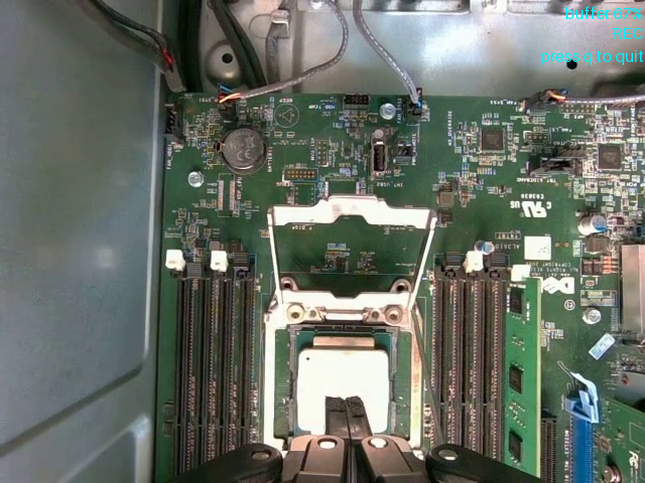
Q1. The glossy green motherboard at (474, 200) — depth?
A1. 195 millimetres

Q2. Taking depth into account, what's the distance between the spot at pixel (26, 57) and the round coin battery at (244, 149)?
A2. 93 millimetres

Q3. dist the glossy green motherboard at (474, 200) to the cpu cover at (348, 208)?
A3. 85 millimetres

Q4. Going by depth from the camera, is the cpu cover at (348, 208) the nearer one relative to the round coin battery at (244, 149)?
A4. yes

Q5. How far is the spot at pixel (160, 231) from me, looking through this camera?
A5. 197 millimetres

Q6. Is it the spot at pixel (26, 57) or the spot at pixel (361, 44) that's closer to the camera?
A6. the spot at pixel (26, 57)

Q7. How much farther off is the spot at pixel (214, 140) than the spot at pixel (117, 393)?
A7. 36 millimetres

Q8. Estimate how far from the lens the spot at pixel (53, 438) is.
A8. 124 millimetres

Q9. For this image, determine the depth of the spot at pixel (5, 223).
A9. 105 millimetres

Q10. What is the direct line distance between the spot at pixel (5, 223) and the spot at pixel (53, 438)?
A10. 69 millimetres

